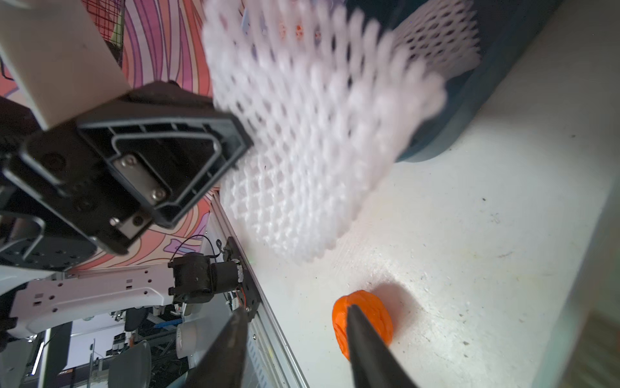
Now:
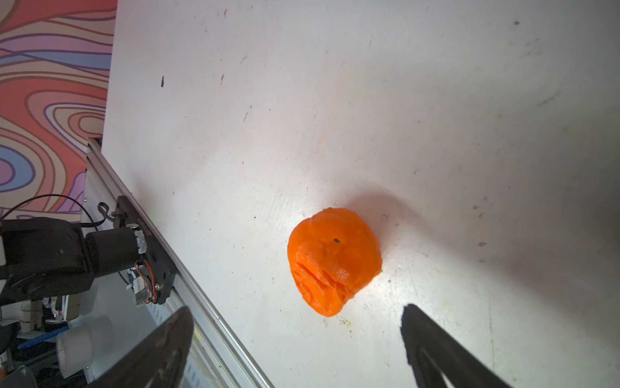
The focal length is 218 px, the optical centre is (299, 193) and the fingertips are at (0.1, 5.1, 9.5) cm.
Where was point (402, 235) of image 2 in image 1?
[413, 320]
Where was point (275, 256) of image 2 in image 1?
[327, 311]
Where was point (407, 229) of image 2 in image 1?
[416, 317]
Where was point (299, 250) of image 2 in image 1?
[337, 315]
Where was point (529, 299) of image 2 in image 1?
out of view
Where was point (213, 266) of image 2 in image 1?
[286, 304]
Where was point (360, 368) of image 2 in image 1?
out of view
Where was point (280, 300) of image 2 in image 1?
[327, 343]
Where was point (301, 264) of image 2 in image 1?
[338, 325]
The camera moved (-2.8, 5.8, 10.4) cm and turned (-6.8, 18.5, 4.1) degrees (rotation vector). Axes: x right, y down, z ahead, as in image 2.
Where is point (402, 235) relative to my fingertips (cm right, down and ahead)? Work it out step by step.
Same point in image 1: (413, 320)
Lens distortion: small
Without the rotation = (413, 320) rotated by (6.8, -18.5, -4.1) degrees = (337, 272)
Parallax in x = 337 - 402 = -65 px
Pixels from centre = 337 - 299 = 38 px
Depth = (focal length * move right - pixels from centre * move ahead) / parallax = (218 * (-2.8) - 38 * 10.4) / (-65) = (-610.4 - 395.2) / (-65) = -1005.6 / (-65) = 15.5 cm
Right of the camera ~ 7.4 cm
Down from the camera ~ 2.8 cm
Offset = (right, down, depth) - fingertips = (7.4, 2.8, 15.5) - (0.1, 5.1, 9.5) = (7.3, -2.3, 6.0) cm
Between the fingers? no
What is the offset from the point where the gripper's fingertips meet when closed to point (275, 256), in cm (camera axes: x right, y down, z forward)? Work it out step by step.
Same point in image 1: (327, 311)
Lens distortion: small, but non-square pixels can throw off triangulation
Depth by eye ~ 21.6 cm
Right of the camera ~ -2.3 cm
Down from the camera ~ 5.8 cm
Offset = (right, down, depth) - fingertips = (-2.3, 5.8, 21.6) - (0.1, 5.1, 9.5) = (-2.4, 0.7, 12.1) cm
Between the fingers? no
